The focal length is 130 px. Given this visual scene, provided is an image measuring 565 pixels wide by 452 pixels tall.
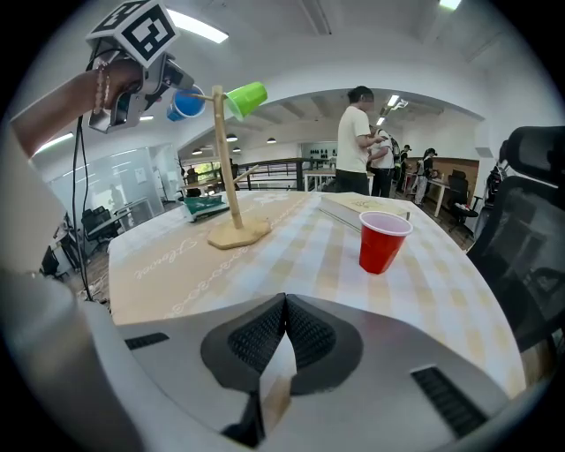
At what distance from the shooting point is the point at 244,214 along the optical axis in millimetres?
457

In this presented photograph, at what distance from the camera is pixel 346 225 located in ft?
1.061

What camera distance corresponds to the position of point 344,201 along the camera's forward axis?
34.7 cm

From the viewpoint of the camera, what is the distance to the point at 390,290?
14.5cm

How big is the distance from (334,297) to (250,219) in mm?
307

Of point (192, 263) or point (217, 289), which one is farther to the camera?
point (192, 263)

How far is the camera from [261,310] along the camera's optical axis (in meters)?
0.081

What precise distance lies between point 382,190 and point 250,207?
233.0 centimetres

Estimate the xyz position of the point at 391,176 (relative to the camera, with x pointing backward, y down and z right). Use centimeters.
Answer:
(-175.3, -86.4, 173.5)

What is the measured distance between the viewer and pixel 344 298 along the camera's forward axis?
5.96 inches

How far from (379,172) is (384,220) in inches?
92.97

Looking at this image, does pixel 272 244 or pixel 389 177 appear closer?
pixel 272 244

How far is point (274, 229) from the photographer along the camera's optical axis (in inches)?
13.22

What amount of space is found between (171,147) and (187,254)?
643.6cm

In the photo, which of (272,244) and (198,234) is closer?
(272,244)

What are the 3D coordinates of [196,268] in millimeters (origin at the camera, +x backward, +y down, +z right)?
(-217, 74, -165)

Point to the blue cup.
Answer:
(186,105)

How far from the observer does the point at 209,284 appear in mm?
185
